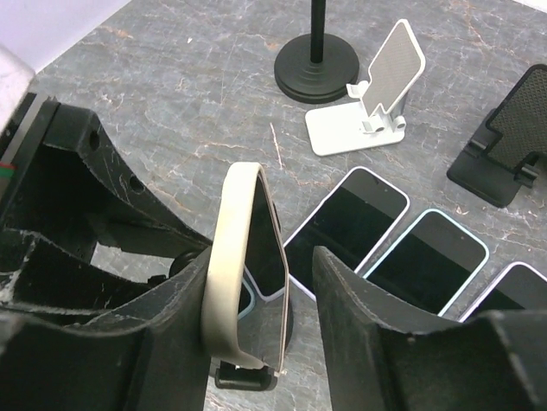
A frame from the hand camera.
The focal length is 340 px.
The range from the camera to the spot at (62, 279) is 114 millimeters.
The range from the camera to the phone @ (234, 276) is 108 millimeters.
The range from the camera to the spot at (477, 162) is 374 millimeters.
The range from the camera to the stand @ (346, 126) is 408 millimeters.
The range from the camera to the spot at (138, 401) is 62 millimeters.
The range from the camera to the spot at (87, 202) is 151 millimeters.
